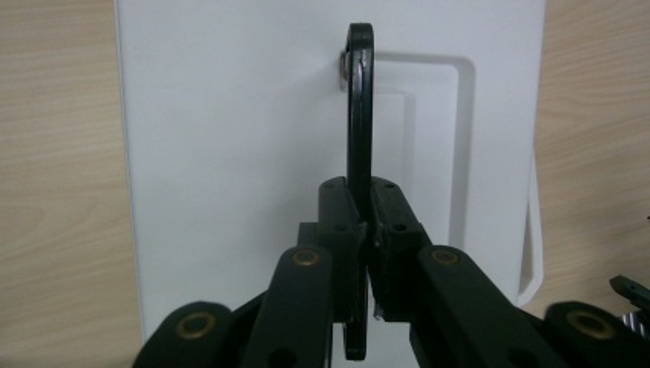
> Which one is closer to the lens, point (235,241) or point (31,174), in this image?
Point (235,241)
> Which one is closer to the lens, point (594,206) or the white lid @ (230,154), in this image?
The white lid @ (230,154)
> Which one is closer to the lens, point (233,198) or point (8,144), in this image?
Point (233,198)
